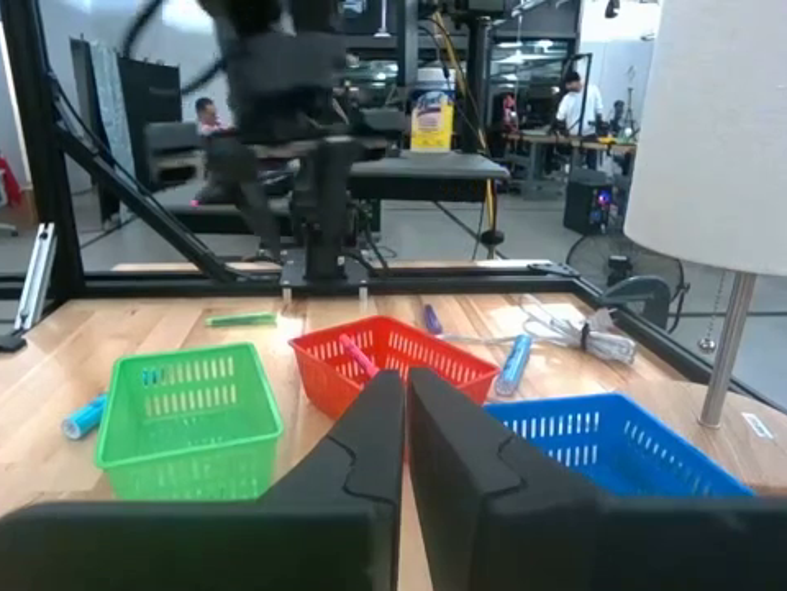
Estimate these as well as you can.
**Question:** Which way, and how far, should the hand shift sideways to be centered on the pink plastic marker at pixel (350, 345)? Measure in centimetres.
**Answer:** Probably 1.5 cm to the left.

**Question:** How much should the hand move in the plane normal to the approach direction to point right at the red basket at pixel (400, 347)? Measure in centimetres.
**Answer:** It's 3.4 cm to the right and 16.6 cm down.

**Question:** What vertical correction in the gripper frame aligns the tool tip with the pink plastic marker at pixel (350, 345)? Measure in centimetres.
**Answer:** Shift 15.9 cm down.

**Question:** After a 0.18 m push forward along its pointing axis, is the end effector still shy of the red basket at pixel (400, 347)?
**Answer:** yes

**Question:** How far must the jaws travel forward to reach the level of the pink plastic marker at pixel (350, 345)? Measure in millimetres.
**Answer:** The pink plastic marker at pixel (350, 345): 355 mm.

